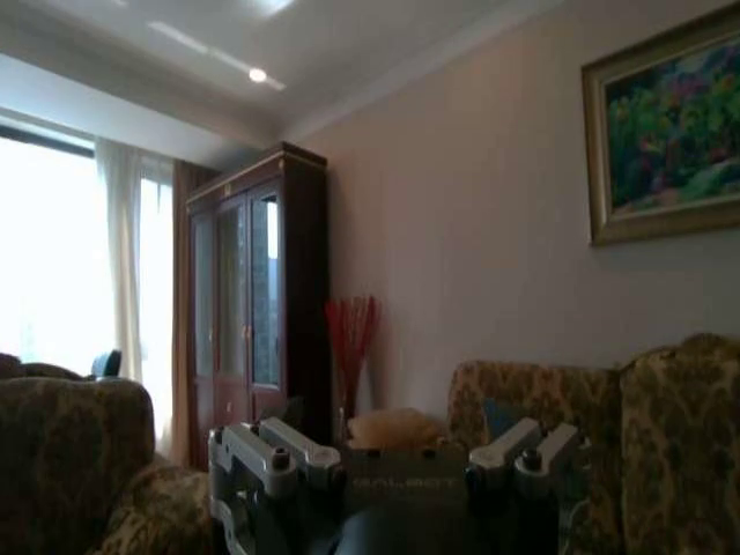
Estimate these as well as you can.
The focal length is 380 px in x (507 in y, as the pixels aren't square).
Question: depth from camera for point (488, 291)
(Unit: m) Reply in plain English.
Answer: Point (488, 291) lies at roughly 2.09 m from the camera.

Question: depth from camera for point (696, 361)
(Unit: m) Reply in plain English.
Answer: Point (696, 361) lies at roughly 1.34 m from the camera.

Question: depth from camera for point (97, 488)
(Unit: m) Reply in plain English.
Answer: Point (97, 488) lies at roughly 1.47 m from the camera.

